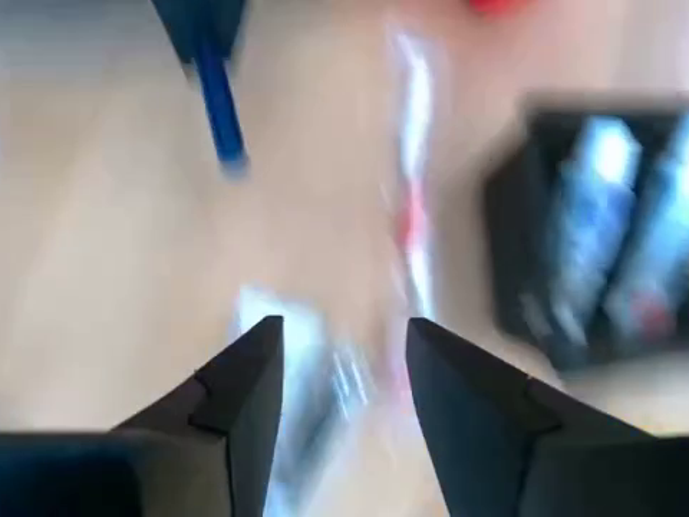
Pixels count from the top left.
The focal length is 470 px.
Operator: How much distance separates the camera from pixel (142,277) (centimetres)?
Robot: 18.1
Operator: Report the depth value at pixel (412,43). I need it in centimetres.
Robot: 23.5
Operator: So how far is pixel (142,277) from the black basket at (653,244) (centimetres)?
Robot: 23.7
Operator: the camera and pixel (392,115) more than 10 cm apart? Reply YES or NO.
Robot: YES
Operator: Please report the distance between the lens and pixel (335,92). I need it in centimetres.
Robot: 21.8
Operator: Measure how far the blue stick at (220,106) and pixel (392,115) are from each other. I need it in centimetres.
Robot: 9.9
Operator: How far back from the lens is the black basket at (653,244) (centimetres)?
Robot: 23.6
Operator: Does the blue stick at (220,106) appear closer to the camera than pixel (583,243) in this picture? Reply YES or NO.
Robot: YES
